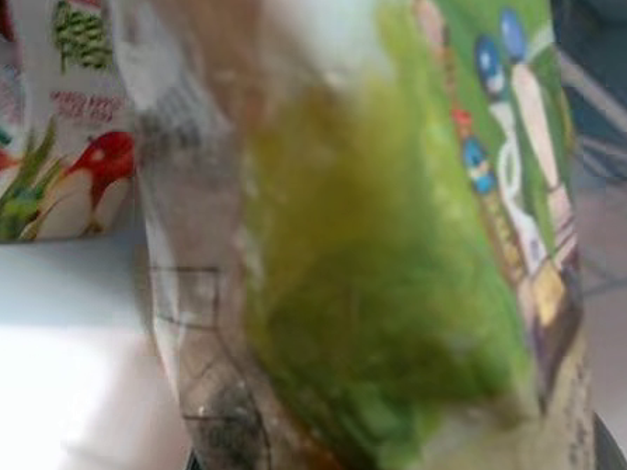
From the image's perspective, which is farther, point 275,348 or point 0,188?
point 0,188

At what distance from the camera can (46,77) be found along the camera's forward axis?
233 millimetres

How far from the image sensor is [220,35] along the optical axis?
0.189ft

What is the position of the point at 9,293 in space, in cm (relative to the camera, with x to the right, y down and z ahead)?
(-11.4, 2.2, 21.7)

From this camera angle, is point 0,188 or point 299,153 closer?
point 299,153

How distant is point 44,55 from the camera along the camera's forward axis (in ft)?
0.76

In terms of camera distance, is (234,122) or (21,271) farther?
(21,271)

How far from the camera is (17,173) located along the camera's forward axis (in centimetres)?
23.3

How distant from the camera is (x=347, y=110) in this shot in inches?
2.20

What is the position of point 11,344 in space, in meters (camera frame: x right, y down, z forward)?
(-0.104, 0.038, 0.198)

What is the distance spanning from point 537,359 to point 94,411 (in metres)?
0.17

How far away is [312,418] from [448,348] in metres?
0.02

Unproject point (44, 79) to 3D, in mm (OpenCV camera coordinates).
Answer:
(-108, -63, 232)

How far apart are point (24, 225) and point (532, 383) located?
0.768 feet

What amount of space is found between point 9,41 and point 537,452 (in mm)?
243

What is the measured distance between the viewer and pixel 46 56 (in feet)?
0.76

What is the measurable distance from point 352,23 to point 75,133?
213 millimetres

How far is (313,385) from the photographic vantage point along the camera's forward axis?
60mm

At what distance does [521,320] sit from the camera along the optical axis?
6.0 centimetres

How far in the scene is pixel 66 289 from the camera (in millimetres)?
235
